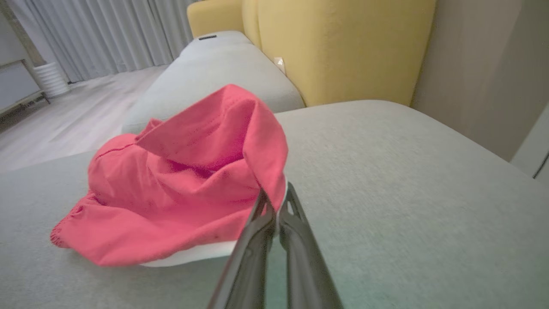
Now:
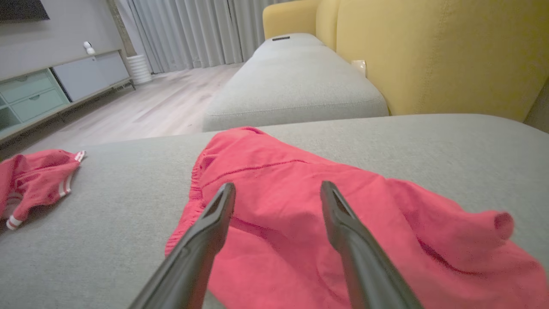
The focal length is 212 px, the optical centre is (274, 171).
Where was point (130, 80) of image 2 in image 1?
[42, 94]
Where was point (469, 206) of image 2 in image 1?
[332, 179]
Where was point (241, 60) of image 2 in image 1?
[171, 61]
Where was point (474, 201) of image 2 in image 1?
[336, 175]
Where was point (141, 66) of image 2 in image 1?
[54, 76]
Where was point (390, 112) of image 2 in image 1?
[305, 105]
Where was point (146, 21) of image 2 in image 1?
[53, 25]
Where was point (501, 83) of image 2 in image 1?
[385, 71]
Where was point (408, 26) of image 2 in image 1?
[305, 26]
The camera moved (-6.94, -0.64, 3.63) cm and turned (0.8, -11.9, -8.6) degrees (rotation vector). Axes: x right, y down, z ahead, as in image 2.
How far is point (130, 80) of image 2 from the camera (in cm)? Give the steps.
Match in image 1: (42, 94)
Lens distortion: too large to triangulate
Depth ≈ 265.4 cm
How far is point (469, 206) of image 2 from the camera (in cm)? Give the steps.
Match in image 1: (332, 179)
Lens distortion: too large to triangulate
Depth ≈ 19.5 cm
